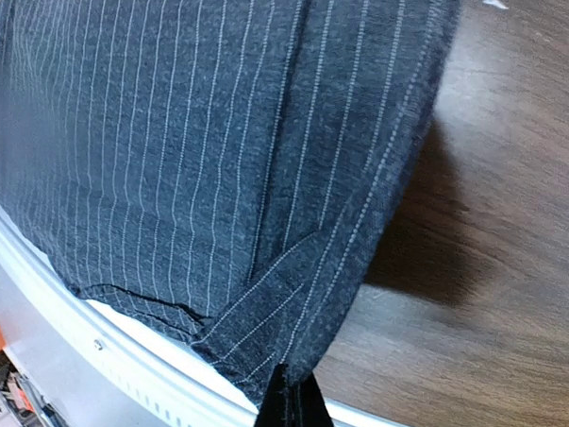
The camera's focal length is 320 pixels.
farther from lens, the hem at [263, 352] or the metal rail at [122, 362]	metal rail
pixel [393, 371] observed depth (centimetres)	12
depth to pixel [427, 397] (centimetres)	12
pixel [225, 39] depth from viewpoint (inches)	4
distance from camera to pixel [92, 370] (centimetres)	25
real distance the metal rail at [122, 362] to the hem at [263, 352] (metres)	0.15
